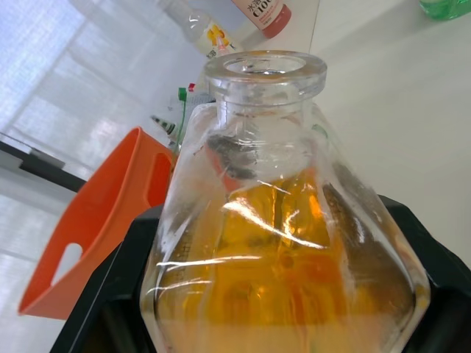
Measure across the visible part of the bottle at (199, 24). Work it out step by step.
Actual span ≈ 5.5 cm
Endpoints: (187, 38), (208, 16)
Apparent span = √((208 - 187)² + (38 - 16)²) = 30 px
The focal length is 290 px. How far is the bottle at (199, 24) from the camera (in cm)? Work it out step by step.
Depth = focal length · actual span / apparent span = 290 · 5.5 / 30 = 53.2 cm
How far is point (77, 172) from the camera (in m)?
0.665
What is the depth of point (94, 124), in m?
0.709
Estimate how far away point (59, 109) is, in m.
0.663
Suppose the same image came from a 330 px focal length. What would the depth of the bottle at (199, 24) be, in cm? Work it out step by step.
Depth = focal length · actual span / apparent span = 330 · 5.5 / 30 = 60.5 cm
